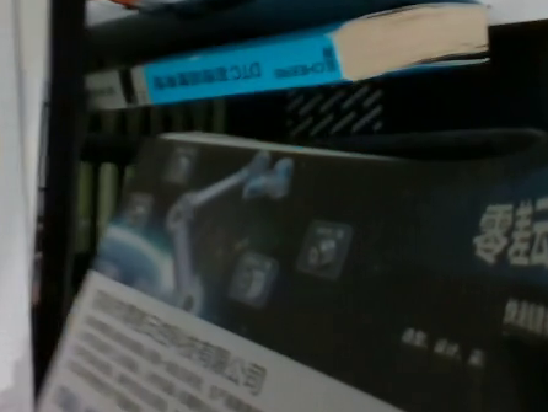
How far back from the lens is the spot at (1, 356), in m? 0.303m
Report the depth value at the spot at (5, 14). (Unit: m) 0.304m
Tell me the distance from the viewpoint to the spot at (4, 58). (Unit: m) 0.303m
distance camera the spot at (62, 108)
(Unit: m) 0.330m
Say the depth of the spot at (68, 114). (Unit: m) 0.330m
What is the depth value of the spot at (1, 42), in m? 0.302m
What depth does the camera see the spot at (22, 229) at, in m? 0.310m
